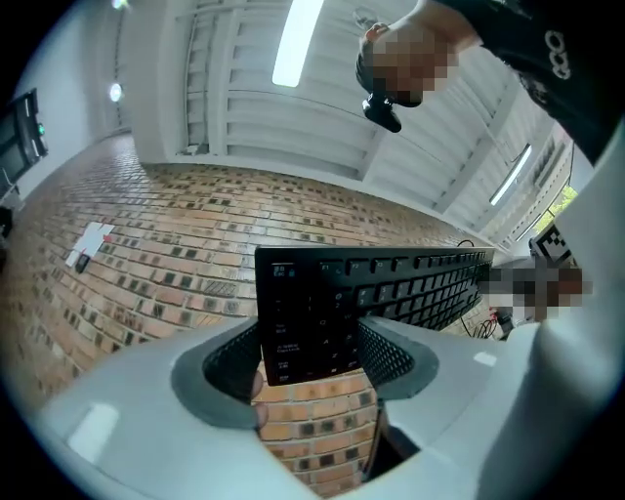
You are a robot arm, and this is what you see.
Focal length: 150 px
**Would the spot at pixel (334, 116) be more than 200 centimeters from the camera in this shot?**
No.

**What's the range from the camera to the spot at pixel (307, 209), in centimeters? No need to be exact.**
Roughly 87 centimeters from the viewpoint.

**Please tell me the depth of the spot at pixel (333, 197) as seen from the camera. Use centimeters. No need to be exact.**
About 106 centimeters from the camera.

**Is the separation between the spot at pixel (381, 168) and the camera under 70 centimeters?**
No.

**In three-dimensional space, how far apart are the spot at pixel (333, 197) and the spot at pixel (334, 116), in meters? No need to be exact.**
Roughly 0.88 meters in a straight line.

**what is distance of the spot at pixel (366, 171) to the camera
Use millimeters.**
It's about 1426 millimeters away.

